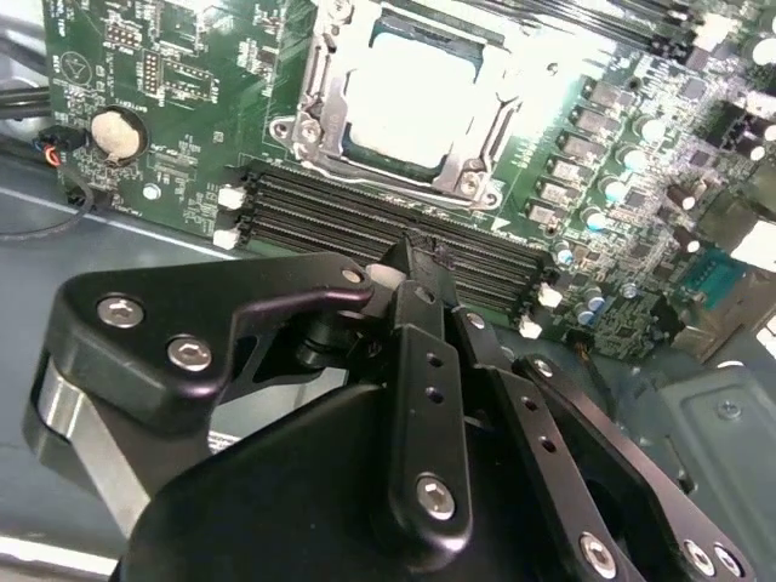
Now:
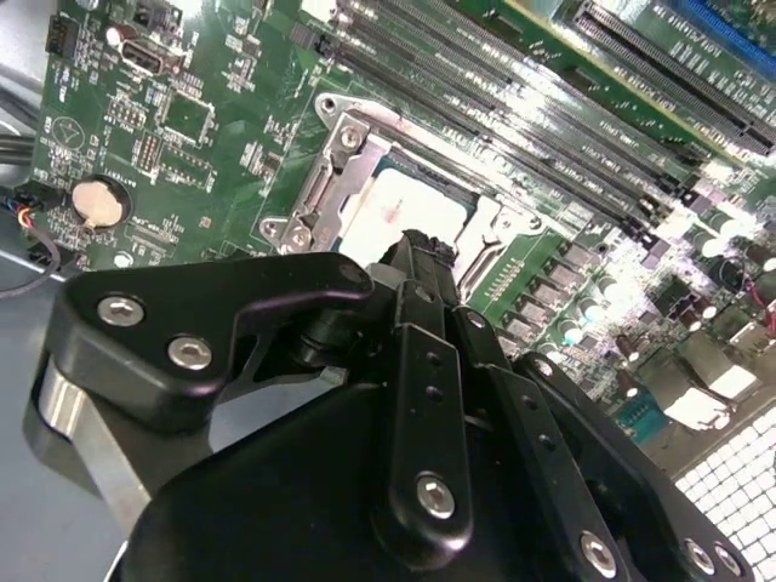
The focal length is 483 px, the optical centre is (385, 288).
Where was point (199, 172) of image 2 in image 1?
[202, 83]
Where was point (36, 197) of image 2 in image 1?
[59, 136]
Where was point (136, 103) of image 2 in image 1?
[129, 22]
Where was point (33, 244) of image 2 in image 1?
[70, 189]
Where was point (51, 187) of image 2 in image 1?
[73, 128]
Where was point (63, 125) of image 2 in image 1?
[70, 61]
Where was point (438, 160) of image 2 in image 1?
[434, 16]
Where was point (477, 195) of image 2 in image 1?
[482, 46]
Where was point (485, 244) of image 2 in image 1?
[501, 102]
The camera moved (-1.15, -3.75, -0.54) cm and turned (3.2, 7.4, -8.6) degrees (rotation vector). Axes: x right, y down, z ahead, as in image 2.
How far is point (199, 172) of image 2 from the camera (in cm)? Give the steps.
Match in image 1: (202, 83)
Lens distortion: small
Corrected for the turn = (202, 83) rotated by (-3.2, -7.4, 8.6) degrees = (165, 74)
Parallax in y = 74 − 172 = -98 px
Pixels from centre = 74 − 288 = -214 px
Depth = (focal length × move down − pixels from centre × move ahead) ÷ parallax = (483 × (-3.75) − (-214) × (-0.54)) ÷ (-98) = (-1811.25 − 115.56) ÷ (-98) = -1926.81 ÷ (-98) = 19.7 cm
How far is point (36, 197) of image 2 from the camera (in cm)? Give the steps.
Match in image 1: (59, 136)
Lens distortion: small
Corrected for the turn = (59, 136) rotated by (-3.2, -7.4, 8.6) degrees = (-5, 96)
Parallax in y = 96 − 197 = -101 px
Pixels from centre = 96 − 288 = -192 px
Depth = (focal length × move down − pixels from centre × move ahead) ÷ parallax = (483 × (-3.75) − (-192) × (-0.54)) ÷ (-101) = (-1811.25 − 103.68) ÷ (-101) = -1914.93 ÷ (-101) = 19.0 cm
